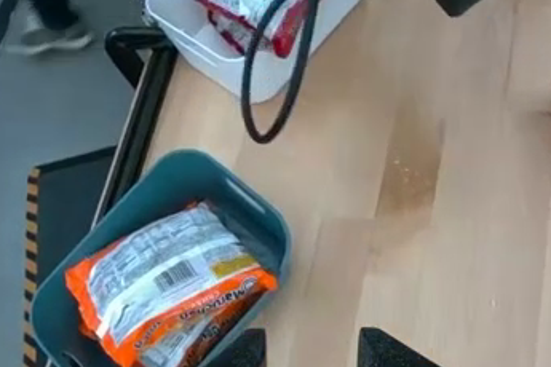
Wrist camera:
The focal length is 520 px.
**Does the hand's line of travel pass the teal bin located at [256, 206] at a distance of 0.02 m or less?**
no

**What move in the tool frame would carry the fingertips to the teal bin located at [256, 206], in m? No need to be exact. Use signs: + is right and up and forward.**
(-0.02, -0.05, 0.31)

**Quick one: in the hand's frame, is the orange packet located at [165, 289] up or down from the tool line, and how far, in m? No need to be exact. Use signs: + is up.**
-0.10

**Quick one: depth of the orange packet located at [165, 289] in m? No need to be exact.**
0.38

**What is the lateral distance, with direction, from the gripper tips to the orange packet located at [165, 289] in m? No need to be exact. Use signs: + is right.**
-0.08

